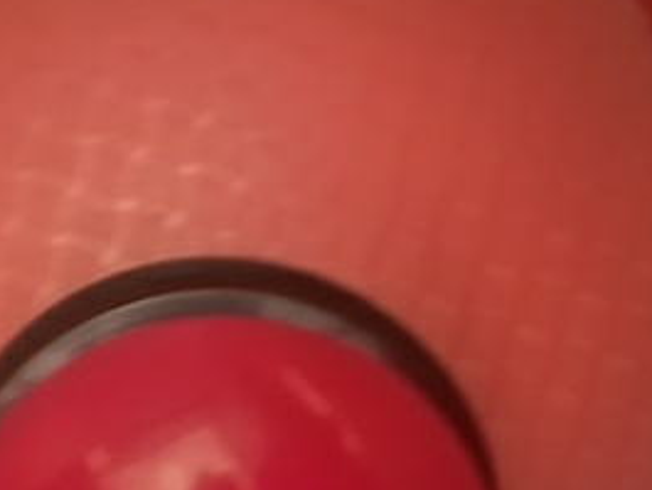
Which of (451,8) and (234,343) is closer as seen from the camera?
(234,343)

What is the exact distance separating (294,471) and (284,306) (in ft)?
0.073

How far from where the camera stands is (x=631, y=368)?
140mm

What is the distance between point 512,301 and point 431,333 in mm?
15

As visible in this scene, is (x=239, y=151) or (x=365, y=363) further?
(x=239, y=151)

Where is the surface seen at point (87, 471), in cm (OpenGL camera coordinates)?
(-3.0, -2.8, -9.7)

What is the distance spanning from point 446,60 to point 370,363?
0.059m

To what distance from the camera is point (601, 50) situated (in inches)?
5.70

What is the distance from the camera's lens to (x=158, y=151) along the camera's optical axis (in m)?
0.134

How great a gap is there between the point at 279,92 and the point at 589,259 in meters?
0.059

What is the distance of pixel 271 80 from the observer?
0.137m

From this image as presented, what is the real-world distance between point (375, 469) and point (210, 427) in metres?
0.022

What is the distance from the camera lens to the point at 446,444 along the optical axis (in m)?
0.107

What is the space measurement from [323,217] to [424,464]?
4.7cm

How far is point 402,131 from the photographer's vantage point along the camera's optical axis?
139 millimetres

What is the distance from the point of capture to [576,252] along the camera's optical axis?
0.462 ft

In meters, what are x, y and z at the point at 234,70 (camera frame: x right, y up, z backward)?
(-0.015, 0.028, -0.137)

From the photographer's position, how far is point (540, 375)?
0.138 meters

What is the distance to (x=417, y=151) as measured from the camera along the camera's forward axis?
139mm

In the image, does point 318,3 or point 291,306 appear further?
point 318,3

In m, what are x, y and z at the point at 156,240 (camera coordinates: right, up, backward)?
(-0.027, 0.001, -0.132)
